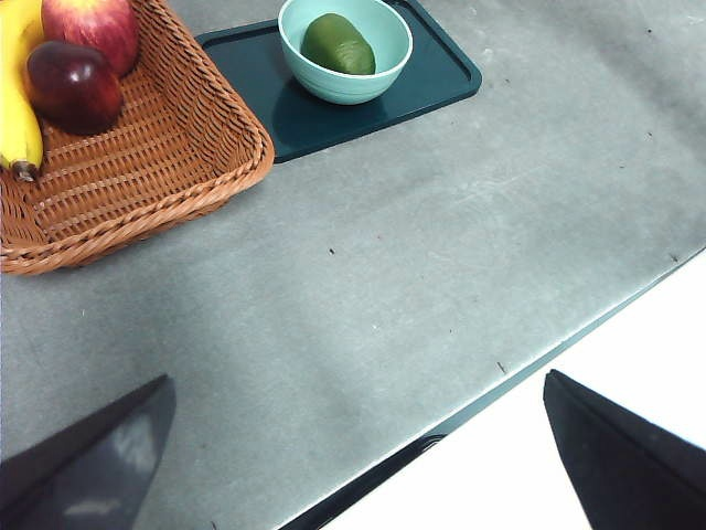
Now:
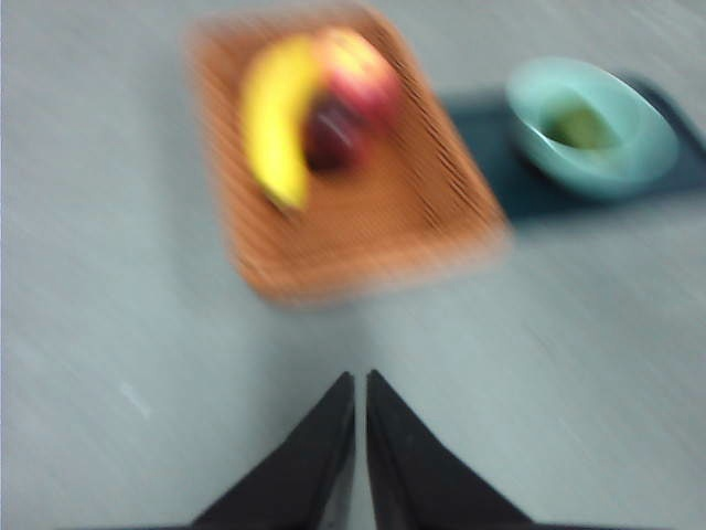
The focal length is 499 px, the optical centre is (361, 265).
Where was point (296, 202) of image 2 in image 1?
[38, 163]
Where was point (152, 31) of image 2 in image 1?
out of view
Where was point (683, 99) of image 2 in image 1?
[430, 5]
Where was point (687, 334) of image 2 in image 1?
[458, 220]
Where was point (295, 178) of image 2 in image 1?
[30, 135]
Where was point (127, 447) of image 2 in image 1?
out of view
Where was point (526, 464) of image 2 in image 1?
[342, 370]
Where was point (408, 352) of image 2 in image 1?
[211, 299]
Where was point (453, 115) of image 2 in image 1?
[213, 41]
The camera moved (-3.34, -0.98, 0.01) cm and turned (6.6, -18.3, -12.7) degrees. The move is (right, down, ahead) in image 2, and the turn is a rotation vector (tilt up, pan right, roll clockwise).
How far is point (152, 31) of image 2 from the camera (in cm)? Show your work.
Same point in image 1: out of view, so can't triangulate
Estimated depth ~ 60.5 cm
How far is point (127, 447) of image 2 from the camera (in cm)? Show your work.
Same point in image 1: out of view, so can't triangulate
Estimated depth ~ 33.3 cm
